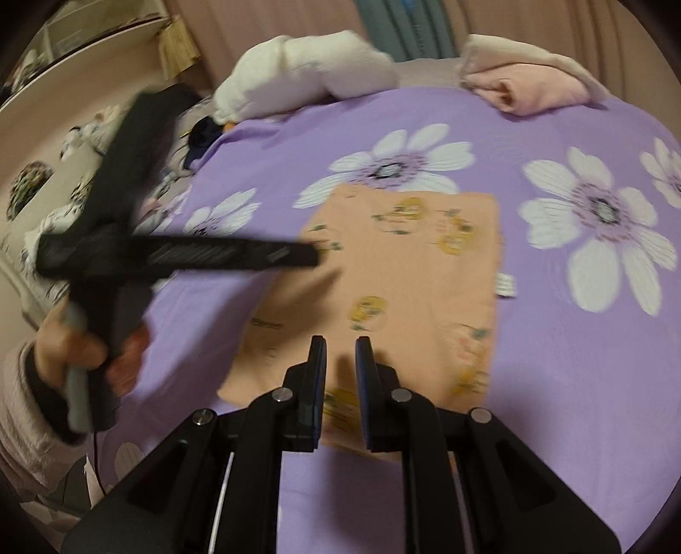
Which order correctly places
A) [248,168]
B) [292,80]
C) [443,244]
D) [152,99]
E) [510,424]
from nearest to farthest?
[152,99]
[510,424]
[443,244]
[292,80]
[248,168]

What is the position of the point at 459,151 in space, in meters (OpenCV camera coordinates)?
(0.166, -0.176, 0.307)

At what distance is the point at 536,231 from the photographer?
18.7 centimetres

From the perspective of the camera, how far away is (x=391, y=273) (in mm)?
182

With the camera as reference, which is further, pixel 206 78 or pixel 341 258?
pixel 206 78

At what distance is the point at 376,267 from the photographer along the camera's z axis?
19.1 cm

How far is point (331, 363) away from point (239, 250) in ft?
0.274

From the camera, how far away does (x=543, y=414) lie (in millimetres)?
103

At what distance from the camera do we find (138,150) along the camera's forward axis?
0.084m

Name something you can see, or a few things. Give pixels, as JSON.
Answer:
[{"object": "purple floral sheet", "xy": [575, 362]}]

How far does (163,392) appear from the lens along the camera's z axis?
194 mm

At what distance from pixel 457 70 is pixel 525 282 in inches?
21.99

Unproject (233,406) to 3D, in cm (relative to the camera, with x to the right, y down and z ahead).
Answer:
(-8.3, 9.8, 17.2)

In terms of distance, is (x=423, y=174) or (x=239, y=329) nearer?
(x=239, y=329)

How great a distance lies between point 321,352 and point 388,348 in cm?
5.2

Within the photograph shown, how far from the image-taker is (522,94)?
24.6 centimetres

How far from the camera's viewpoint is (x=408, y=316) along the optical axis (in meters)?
0.151
